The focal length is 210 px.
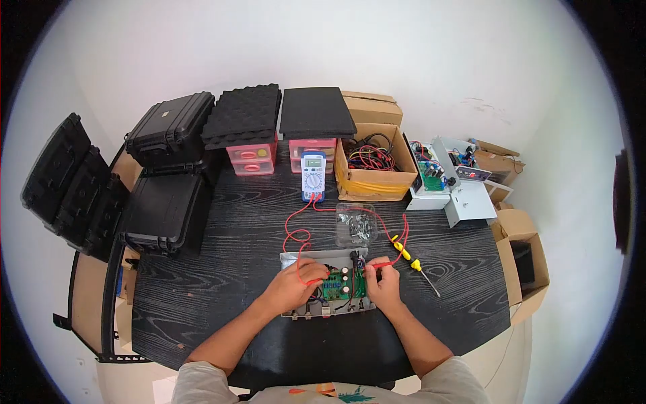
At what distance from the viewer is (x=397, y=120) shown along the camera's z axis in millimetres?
877

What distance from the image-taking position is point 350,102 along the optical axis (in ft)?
3.00

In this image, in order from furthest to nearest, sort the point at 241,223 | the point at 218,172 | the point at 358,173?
the point at 218,172, the point at 241,223, the point at 358,173

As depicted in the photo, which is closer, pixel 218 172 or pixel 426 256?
pixel 426 256

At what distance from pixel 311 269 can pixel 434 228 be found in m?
0.41

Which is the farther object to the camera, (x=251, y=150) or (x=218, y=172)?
(x=218, y=172)

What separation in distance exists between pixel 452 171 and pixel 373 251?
0.35m

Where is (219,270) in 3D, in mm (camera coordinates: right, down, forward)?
(-246, 177, 471)

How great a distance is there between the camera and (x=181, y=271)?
0.46 metres

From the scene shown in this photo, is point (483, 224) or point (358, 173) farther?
point (483, 224)

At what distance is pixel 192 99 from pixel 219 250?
45.0cm

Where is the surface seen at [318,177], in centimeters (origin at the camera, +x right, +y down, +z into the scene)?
(1.2, -6.4, 56.1)

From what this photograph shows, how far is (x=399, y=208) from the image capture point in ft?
1.92

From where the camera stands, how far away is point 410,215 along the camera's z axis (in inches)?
22.56

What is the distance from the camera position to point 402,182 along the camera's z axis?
515mm

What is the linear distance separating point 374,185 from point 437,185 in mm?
217

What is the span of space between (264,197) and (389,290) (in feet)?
1.41

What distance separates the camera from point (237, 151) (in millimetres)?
582

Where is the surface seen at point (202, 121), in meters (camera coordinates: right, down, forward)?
(-0.322, -0.229, 0.497)

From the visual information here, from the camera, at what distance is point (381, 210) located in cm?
57.8

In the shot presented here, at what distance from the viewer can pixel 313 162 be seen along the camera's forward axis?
55.7 centimetres

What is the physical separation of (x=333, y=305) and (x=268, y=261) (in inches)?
7.71

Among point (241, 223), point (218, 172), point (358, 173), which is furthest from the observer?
point (218, 172)
